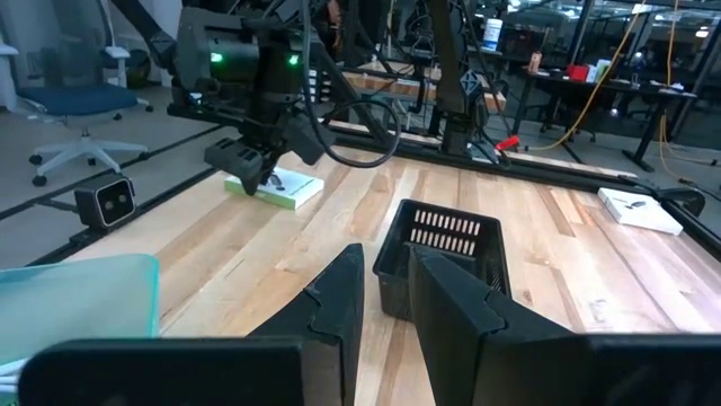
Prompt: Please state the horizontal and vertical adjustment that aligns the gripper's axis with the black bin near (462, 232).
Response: right 107 millimeters, down 128 millimeters

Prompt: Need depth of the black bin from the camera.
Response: about 421 millimeters

